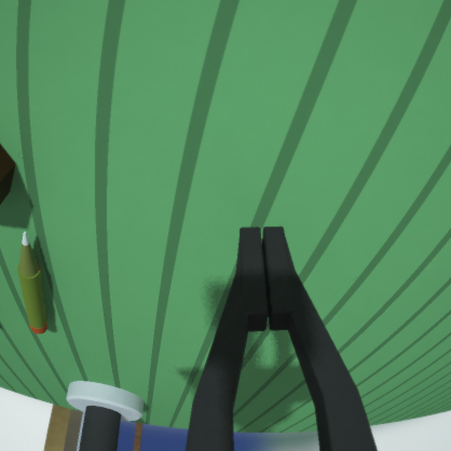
Let me know the depth of the marker @ (31,287). Measure in mm.
155 mm
In order to align with the marker @ (31,287), should the arm translate left or right?
Left
How far is pixel (169,255) from where the fingertips are? Measure in mm.
52 mm
What distance is pixel (114,130) from the robot's fingertips? Measure in mm.
71 mm
